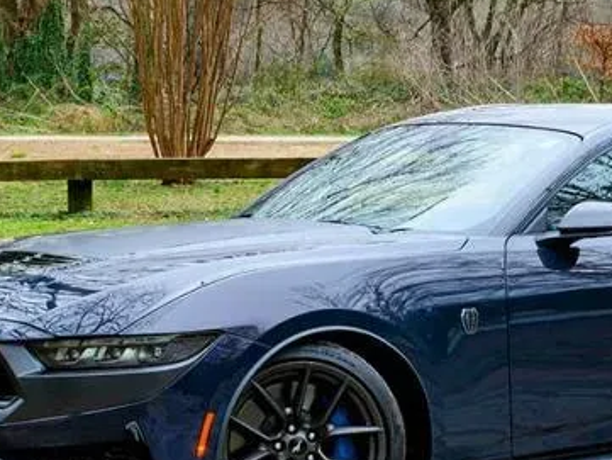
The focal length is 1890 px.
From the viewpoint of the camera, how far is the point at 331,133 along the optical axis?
41.7 m

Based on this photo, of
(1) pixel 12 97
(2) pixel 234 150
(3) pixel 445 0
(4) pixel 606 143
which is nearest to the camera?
(4) pixel 606 143

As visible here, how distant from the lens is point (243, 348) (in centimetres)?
560

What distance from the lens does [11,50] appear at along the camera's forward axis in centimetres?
4055

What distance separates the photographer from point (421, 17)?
49175mm

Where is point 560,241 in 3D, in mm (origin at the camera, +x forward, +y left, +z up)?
(6280, -850, -39)

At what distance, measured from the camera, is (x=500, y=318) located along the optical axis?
20.0 ft

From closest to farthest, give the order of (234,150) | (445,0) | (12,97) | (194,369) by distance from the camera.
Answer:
1. (194,369)
2. (234,150)
3. (12,97)
4. (445,0)

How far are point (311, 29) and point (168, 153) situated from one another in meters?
23.8

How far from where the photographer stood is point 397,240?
245 inches

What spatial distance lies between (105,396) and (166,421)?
0.62 ft

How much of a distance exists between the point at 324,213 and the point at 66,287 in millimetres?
1324

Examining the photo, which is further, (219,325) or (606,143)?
(606,143)

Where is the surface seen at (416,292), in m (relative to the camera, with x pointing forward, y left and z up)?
(5.98, -0.35, -0.20)

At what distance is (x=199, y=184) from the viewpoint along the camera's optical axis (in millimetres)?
26508

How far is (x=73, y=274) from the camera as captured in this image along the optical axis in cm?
589

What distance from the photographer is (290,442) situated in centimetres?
574

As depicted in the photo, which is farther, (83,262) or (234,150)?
(234,150)

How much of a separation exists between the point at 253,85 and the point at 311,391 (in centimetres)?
3945

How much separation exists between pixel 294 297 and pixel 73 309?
2.16ft

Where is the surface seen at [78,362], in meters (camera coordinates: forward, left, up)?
(5.52, 0.66, -0.38)

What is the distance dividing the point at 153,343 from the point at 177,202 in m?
18.3

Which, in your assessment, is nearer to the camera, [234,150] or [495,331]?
[495,331]
